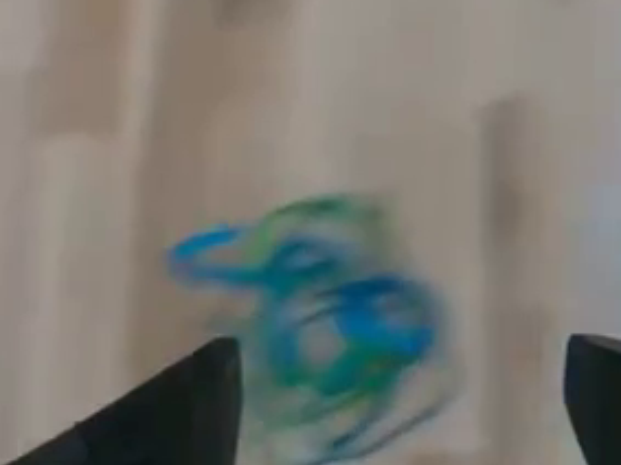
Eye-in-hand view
Operator: Give me the depth of point (38, 154).
Robot: 36.1 centimetres
Operator: Which is nearest the camera out of point (597, 446) and point (209, 299)?
Robot: point (597, 446)
Operator: What's the camera depth reading for point (461, 23)?
Robot: 34.6 centimetres
Operator: Is point (205, 198) at less than 74 centimetres from the camera? (Y/N)
Robot: Y
Operator: What is the distance between the camera and point (279, 33)?
Robot: 35.6 centimetres
Operator: What's the spatial distance between point (597, 446) and point (492, 49)?
Robot: 28.1 centimetres
Operator: More than 18 centimetres between the camera and point (492, 49)? (Y/N)
Robot: Y
Operator: How far off is point (205, 198) from point (279, 33)?
Robot: 9.0 centimetres
